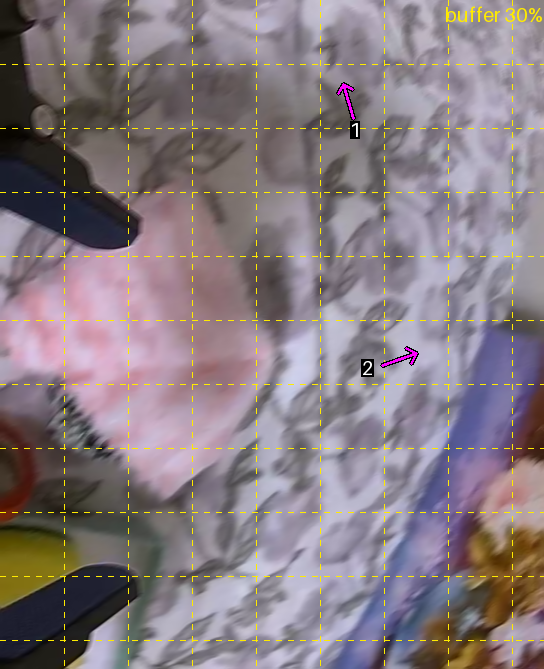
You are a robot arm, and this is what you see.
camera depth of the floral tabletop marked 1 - 11.1 in.
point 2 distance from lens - 13.9 in.
